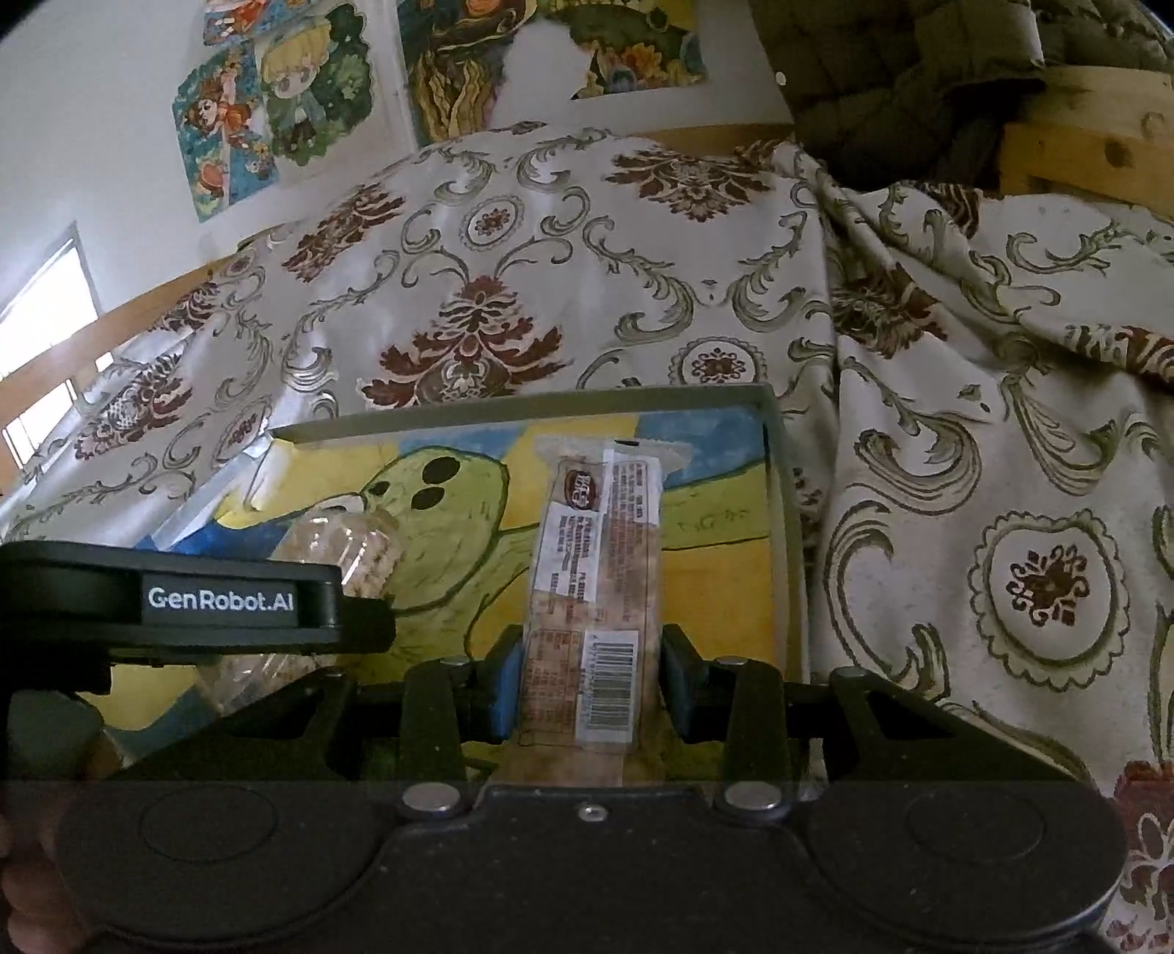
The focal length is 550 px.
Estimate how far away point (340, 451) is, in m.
0.349
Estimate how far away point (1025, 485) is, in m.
0.173
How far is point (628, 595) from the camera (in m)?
0.137
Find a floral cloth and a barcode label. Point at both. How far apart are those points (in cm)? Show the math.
Floral cloth: pixel (894, 349), depth ≈ 28.8 cm
Barcode label: pixel (605, 713), depth ≈ 12.0 cm
Difference in the image plane ≈ 22.9 cm
Depth difference = 28.8 − 12.0 = 16.8 cm
Distance = √(difference in the image plane² + depth difference²) = √(22.9² + 16.8²) = 28.4 cm
